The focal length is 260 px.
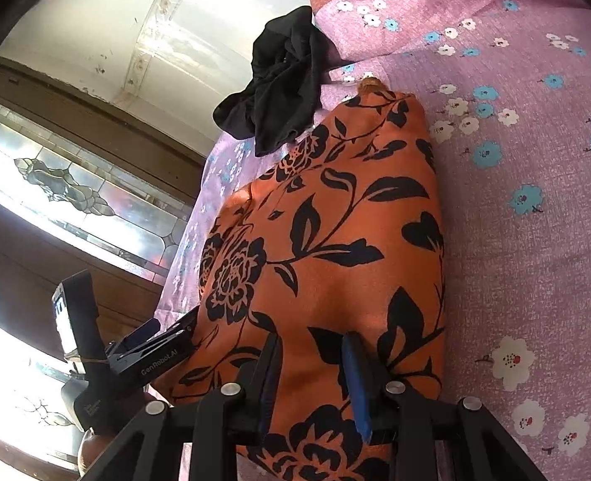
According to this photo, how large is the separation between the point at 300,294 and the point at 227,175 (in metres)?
0.471

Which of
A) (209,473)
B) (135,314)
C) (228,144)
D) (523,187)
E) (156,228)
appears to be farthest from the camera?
(156,228)

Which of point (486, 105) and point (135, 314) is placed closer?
point (486, 105)

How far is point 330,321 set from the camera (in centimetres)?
11.5

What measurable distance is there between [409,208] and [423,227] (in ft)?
0.038

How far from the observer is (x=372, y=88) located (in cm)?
17.7

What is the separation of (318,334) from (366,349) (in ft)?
0.090

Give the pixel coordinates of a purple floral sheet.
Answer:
[547, 186]

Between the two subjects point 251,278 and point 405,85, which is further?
point 405,85

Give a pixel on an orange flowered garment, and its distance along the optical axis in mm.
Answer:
(330, 245), 131 mm

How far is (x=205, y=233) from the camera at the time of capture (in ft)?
1.598

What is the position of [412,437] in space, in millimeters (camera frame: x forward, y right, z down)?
(47, 30, 50)

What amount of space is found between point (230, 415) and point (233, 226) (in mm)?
212

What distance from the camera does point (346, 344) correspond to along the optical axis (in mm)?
97

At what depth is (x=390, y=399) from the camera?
65 millimetres

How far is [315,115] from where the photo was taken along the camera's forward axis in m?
0.352

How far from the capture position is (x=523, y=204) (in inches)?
4.04

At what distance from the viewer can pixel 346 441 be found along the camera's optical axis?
3.13 inches

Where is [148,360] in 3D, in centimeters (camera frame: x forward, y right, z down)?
(15.6, -11.4, 8.6)
